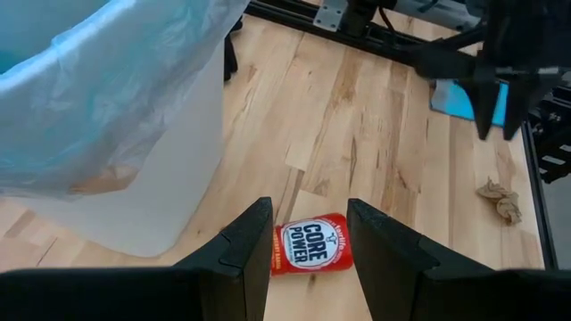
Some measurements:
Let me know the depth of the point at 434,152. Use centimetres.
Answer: Approximately 49 centimetres.
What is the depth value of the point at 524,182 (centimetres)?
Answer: Approximately 48 centimetres.
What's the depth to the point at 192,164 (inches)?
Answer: Approximately 12 inches.
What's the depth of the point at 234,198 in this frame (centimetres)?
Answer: Approximately 40 centimetres.
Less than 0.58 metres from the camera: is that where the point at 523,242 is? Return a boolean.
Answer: True
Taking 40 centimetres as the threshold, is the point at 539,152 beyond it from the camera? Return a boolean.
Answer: True
